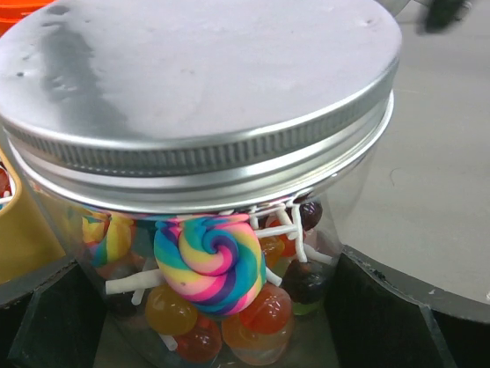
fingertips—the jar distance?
Around 0.103 m to the jar.
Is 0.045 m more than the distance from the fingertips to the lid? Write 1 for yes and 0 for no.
0
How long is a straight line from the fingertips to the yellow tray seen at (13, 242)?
Around 0.076 m to the yellow tray.
